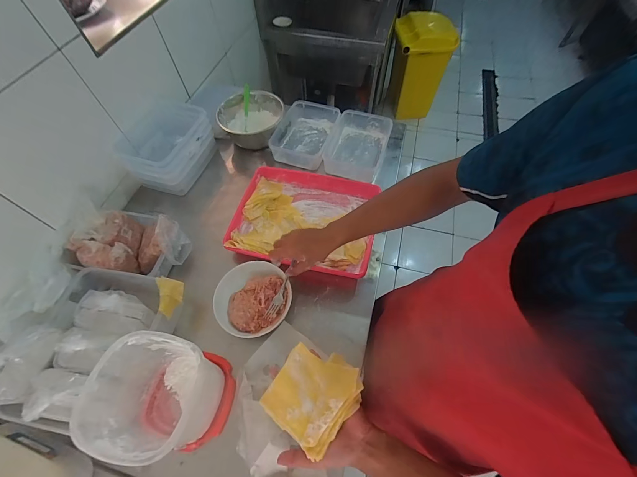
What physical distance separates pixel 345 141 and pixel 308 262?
0.544 metres

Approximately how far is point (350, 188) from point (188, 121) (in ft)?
1.780

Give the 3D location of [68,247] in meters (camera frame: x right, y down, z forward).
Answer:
(-0.575, 0.022, 0.650)

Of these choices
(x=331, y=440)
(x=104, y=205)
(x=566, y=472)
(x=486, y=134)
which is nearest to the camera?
(x=566, y=472)

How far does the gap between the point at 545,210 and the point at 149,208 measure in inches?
34.72

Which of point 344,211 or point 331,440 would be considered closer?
point 331,440

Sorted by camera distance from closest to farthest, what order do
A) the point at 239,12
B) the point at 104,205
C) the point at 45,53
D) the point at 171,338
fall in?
the point at 171,338, the point at 45,53, the point at 104,205, the point at 239,12

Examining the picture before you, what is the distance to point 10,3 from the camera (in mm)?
505

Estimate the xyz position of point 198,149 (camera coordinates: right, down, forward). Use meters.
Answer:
(-0.349, -0.261, 0.825)

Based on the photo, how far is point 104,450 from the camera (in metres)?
0.386

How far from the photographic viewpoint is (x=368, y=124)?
92.7 cm

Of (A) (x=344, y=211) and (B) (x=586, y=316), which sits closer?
(B) (x=586, y=316)

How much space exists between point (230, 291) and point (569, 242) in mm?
606

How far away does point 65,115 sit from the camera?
634 millimetres

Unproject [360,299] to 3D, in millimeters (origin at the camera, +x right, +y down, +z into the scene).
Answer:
(98, 143, 668)

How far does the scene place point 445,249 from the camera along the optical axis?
1731mm

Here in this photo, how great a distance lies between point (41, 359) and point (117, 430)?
192 millimetres

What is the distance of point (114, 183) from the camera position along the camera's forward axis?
0.768 meters

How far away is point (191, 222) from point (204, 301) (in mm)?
222

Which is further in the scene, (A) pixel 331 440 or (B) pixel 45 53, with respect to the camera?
(B) pixel 45 53

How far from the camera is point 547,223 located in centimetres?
22.8

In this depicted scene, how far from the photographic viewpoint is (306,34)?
127.5 centimetres

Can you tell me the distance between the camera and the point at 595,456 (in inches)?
6.51
